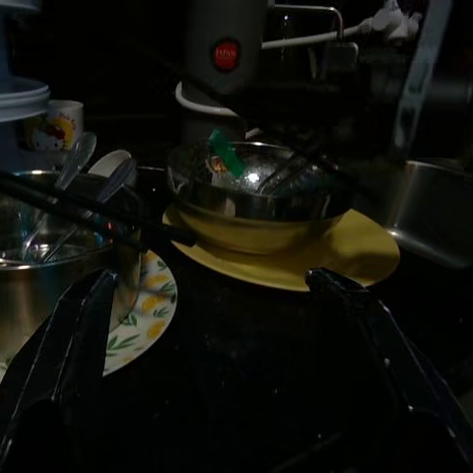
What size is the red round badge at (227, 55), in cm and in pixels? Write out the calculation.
Actual span ≈ 3.8 cm
Opposite edges: (213, 50), (238, 59)
Span in the image = √((238 − 213)² + (59 − 50)²) = 27 px
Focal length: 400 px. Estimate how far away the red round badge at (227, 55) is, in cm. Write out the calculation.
Depth = focal length × actual span ÷ span in the image = 400 × 3.8 ÷ 27 = 56.3 cm
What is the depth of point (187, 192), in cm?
33.0
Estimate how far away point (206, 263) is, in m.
0.326
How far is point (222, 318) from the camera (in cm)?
28.3
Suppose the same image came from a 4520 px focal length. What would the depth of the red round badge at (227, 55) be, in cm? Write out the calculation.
Depth = focal length × actual span ÷ span in the image = 4520 × 3.8 ÷ 27 = 636.1 cm
